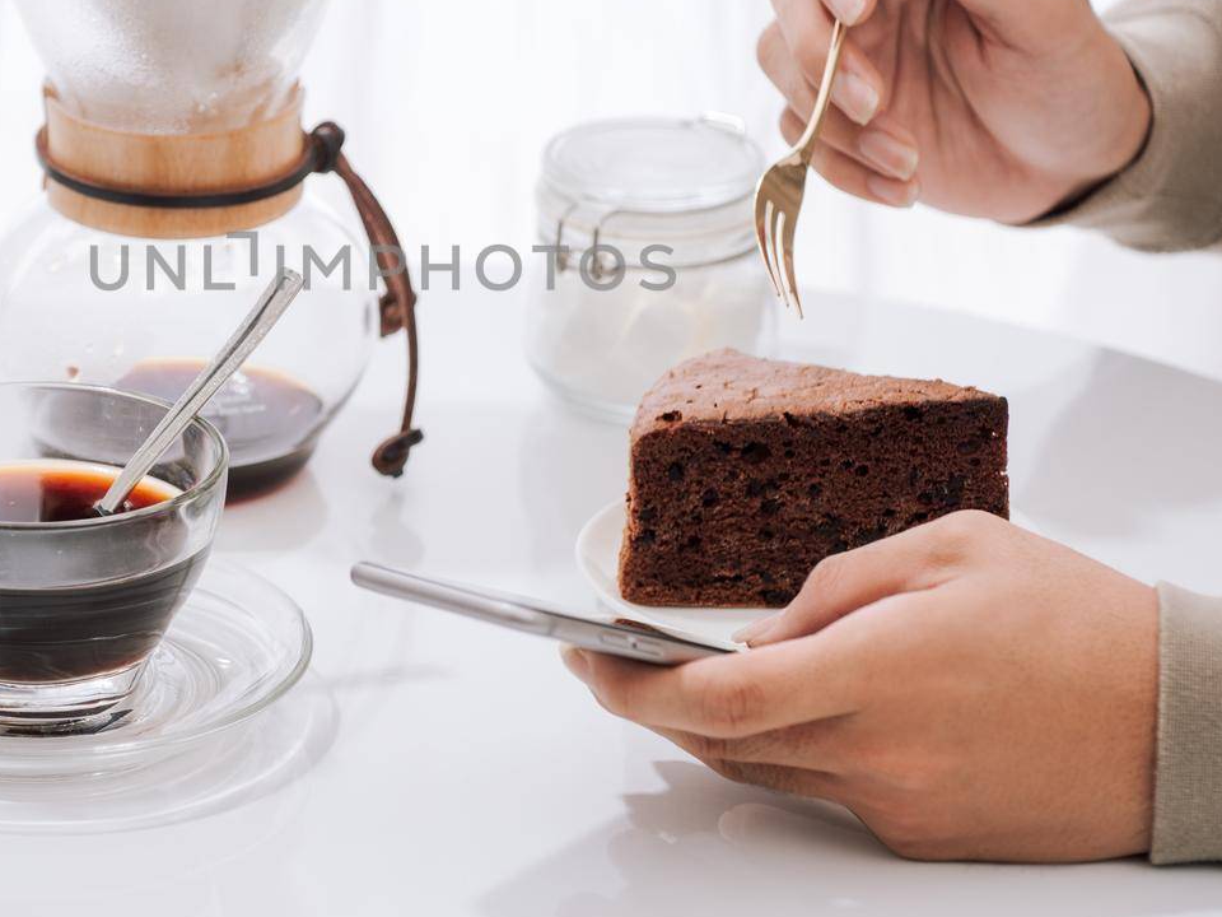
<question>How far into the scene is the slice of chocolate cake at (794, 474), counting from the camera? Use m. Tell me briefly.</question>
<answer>The range from the camera to the slice of chocolate cake at (794, 474) is 0.816 meters.</answer>
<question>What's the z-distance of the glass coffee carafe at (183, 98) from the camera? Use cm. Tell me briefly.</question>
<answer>The distance from the camera to the glass coffee carafe at (183, 98) is 86.3 centimeters.</answer>
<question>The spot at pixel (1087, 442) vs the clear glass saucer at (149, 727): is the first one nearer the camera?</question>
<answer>No</answer>
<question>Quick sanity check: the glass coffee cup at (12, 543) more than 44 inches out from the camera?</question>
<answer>No</answer>
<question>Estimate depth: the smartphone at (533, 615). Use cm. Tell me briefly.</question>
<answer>The smartphone at (533, 615) has a depth from the camera of 68.7 centimeters.</answer>
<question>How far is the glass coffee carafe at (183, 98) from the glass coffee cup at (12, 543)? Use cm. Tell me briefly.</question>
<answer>Straight-line distance, the glass coffee carafe at (183, 98) to the glass coffee cup at (12, 543): 18.3 centimeters.</answer>
